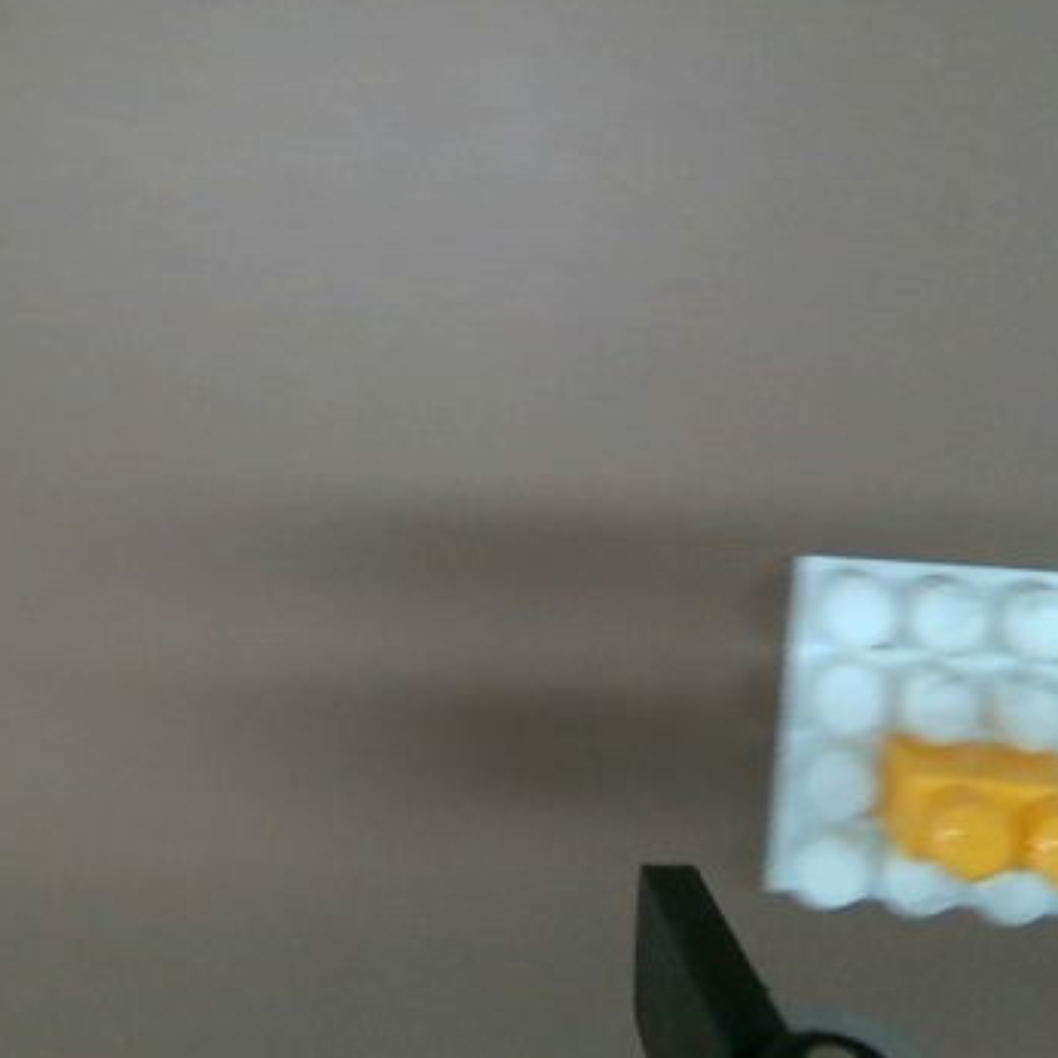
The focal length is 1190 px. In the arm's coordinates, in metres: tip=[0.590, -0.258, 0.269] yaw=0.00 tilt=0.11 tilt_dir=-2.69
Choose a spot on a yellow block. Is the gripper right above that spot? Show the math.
Yellow block: at (986, 808)
Where the gripper would land: (417, 504)
Gap right in the picture ≈ 0.184 m
Gap up in the picture ≈ -0.087 m
Picture right, in the arm's axes = (cos(yaw), sin(yaw)) = (cos(0.00), sin(0.00)) = (1.000, 0.000)
Picture up, in the arm's axes = (-sin(yaw), cos(yaw)) = (0.000, 1.000)
Move = gap right * picture right + gap up * picture up = 0.184 * (1.000, 0.000) + (-0.087) * (0.000, 1.000) = (0.184, -0.087) m
New position = tip + move = (0.590, -0.258) + (0.184, -0.087) = (0.774, -0.345) m
Distance to move = sqrt(0.184^2 + (-0.087)^2) = 0.204 m
Lined up (within 0.02 m)? 0.204 >= 0.02, so no
